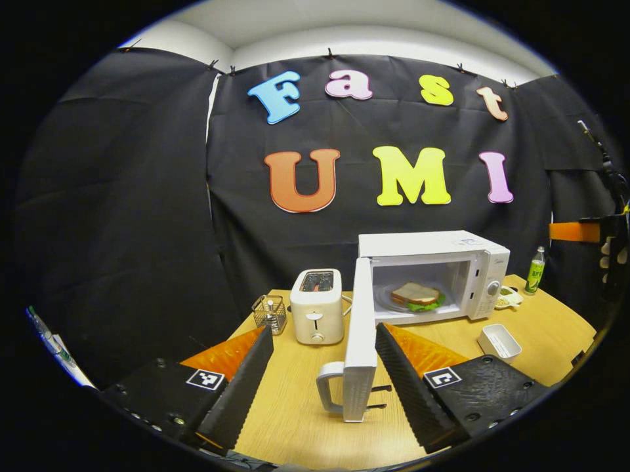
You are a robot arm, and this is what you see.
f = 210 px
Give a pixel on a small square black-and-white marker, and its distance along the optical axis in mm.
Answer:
204,379, 62 mm
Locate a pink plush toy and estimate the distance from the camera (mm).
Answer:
I don't see the pink plush toy anywhere in the frame.
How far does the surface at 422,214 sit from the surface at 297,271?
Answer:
Looks like 607 mm.
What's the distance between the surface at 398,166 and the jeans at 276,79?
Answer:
I can't tell, because I don't see any jeans.
